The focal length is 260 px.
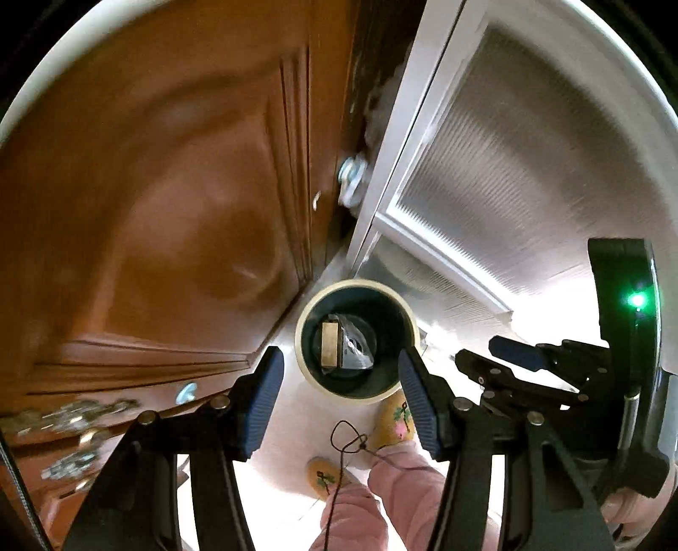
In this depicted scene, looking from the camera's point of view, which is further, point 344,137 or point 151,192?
point 344,137

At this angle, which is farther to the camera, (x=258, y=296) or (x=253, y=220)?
(x=258, y=296)

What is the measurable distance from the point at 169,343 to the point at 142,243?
0.14m

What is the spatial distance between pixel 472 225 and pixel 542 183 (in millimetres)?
110

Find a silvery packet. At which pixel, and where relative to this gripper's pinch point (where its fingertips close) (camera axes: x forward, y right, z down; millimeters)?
[356, 346], offset (492, 47, 106)

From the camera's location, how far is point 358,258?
496 millimetres

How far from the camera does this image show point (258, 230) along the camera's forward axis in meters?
0.26

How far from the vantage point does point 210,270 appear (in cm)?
22.3

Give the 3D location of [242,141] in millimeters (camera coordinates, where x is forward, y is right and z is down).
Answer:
(147, -64, -98)

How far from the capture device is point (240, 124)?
0.13m

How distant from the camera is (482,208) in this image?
0.23 meters

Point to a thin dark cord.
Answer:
(348, 445)

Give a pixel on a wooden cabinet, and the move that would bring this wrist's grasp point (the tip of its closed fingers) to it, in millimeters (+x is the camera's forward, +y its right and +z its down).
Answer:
[170,204], offset (-4, -99, -85)

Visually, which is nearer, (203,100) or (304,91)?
(203,100)

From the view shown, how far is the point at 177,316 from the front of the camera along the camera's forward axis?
0.21m

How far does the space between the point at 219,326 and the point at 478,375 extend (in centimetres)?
30.6

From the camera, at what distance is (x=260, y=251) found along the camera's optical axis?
1.001 ft

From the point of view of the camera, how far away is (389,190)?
0.948 ft

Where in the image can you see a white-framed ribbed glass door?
(530,170)

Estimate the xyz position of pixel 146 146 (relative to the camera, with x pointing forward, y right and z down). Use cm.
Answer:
(8.3, -8.9, -6.6)

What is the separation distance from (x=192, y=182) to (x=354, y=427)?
0.70 m

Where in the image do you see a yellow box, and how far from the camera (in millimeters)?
[329,343], 581 millimeters
